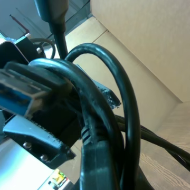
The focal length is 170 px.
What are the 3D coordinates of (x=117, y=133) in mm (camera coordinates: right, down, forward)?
(11, 19, 83)

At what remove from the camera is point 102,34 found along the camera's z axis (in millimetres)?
1083

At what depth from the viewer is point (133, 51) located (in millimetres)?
971

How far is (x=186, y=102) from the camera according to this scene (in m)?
0.895

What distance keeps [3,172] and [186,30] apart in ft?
13.669

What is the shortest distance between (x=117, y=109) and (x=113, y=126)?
0.940m

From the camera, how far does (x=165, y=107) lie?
1000mm

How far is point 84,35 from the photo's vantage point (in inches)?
42.98

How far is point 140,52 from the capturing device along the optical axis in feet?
2.980

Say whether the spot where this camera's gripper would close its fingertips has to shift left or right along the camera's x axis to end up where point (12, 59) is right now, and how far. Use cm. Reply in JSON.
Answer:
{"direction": "left", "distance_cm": 9.3}

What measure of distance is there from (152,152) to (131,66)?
51.3cm

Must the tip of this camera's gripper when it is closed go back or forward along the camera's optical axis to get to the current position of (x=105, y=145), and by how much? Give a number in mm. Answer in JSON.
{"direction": "back", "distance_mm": 17}

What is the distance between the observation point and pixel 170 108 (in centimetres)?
99.6

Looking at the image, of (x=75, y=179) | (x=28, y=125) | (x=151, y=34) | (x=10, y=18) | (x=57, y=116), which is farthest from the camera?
(x=10, y=18)

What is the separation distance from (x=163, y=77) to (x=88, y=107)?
36.10 inches

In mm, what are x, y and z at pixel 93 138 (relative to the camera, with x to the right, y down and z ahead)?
(-1, 21, 83)

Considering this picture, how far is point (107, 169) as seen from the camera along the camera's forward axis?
6.7cm

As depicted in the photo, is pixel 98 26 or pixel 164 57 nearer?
pixel 164 57

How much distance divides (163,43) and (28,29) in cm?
305.2

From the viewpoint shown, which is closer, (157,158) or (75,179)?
(157,158)

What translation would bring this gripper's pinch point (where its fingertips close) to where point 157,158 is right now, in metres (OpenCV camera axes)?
(0.264, 0.245, 0.633)

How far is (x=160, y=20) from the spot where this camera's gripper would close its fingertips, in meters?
0.647

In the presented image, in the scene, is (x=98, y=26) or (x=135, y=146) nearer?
(x=135, y=146)

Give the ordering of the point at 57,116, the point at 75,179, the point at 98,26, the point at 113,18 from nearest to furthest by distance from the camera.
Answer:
1. the point at 57,116
2. the point at 113,18
3. the point at 75,179
4. the point at 98,26

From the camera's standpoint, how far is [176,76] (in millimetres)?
802

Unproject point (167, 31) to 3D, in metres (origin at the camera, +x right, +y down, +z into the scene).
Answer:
(0.278, -0.246, 0.627)

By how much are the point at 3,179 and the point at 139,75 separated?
378.1cm
